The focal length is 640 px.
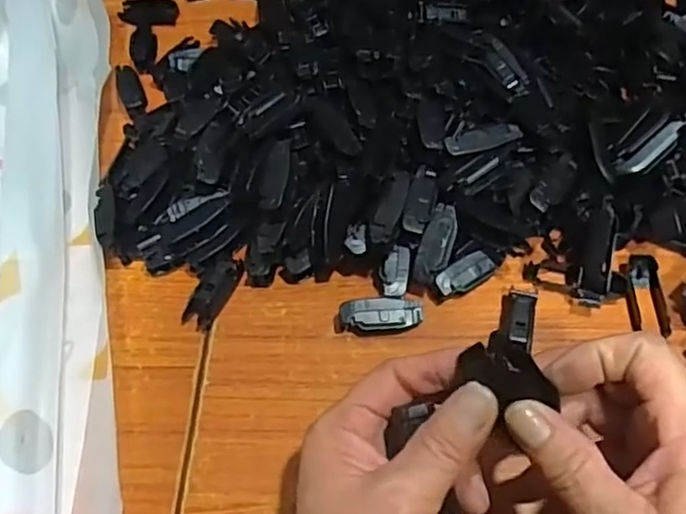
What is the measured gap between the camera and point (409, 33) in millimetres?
433

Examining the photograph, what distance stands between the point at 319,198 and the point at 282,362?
100 mm

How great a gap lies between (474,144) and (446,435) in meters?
0.194

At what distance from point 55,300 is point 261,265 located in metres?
0.125

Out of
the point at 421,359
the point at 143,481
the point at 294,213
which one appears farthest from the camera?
the point at 294,213

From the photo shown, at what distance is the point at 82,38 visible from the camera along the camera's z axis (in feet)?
1.612

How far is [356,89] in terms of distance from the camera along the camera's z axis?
1.314 ft

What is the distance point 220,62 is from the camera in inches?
18.07

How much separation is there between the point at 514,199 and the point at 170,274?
0.722ft

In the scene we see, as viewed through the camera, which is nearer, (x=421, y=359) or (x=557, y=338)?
(x=421, y=359)

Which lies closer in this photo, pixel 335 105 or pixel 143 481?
pixel 143 481

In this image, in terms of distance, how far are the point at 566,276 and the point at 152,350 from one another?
25.4 cm

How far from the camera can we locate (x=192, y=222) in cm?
40.4

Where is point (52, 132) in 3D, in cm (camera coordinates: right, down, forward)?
(-19.7, -8.5, 43.8)

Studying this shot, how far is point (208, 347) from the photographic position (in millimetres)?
384

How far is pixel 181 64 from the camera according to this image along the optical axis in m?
0.477

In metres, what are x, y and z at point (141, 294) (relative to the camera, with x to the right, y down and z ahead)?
(-0.127, 0.024, 0.407)

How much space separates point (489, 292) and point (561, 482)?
16.4cm

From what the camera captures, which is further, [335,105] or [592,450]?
[335,105]

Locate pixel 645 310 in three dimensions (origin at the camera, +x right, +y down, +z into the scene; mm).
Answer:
(179, 32, 382)

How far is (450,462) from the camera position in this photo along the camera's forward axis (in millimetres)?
255

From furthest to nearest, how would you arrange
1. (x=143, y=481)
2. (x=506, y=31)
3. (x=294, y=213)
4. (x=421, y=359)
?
(x=506, y=31) → (x=294, y=213) → (x=143, y=481) → (x=421, y=359)

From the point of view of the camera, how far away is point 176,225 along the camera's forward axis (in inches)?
15.79
